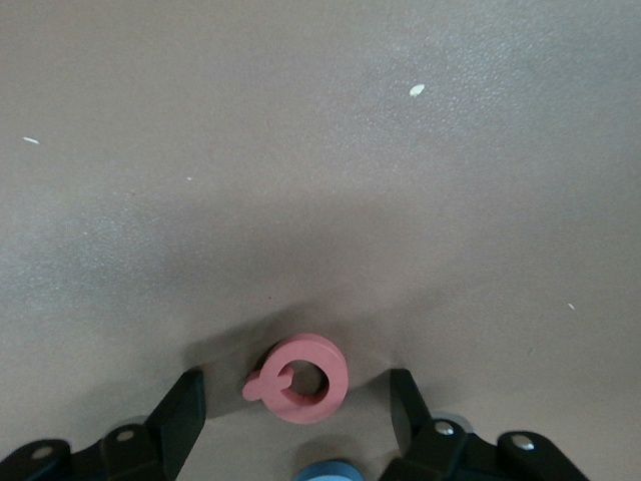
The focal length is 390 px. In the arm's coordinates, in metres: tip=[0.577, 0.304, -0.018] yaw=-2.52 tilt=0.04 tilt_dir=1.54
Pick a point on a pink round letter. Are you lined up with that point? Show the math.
Pink round letter: at (301, 379)
Spot straight below the gripper: (297, 383)
Gap right in the picture ≈ 0.004 m
Gap up in the picture ≈ 0.008 m
Picture right, in the arm's axes = (cos(yaw), sin(yaw)) = (cos(-2.52), sin(-2.52)) = (-0.813, -0.582)
Picture up, in the arm's axes = (-sin(yaw), cos(yaw)) = (0.582, -0.813)
Move = gap right * picture right + gap up * picture up = 0.004 * (-0.813, -0.582) + 0.008 * (0.582, -0.813) = (0.001, -0.009) m
Goal = tip + move = (0.577, 0.304) + (0.001, -0.009) = (0.578, 0.295) m
Length of the move = sqrt(0.001^2 + (-0.009)^2) = 0.009 m
Lined up (within 0.02 m)? 0.009 < 0.02, so yes
